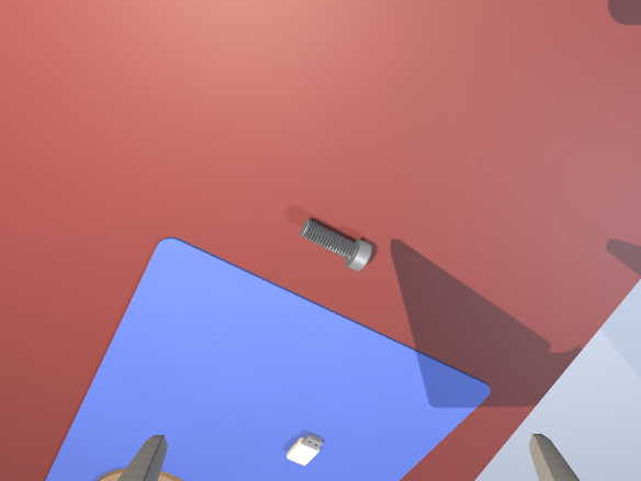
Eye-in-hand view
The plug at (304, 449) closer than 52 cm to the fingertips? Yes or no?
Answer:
Yes.
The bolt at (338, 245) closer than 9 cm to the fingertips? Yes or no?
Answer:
No.
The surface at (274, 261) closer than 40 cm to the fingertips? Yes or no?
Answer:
Yes.
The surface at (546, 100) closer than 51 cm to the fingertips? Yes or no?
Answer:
Yes.
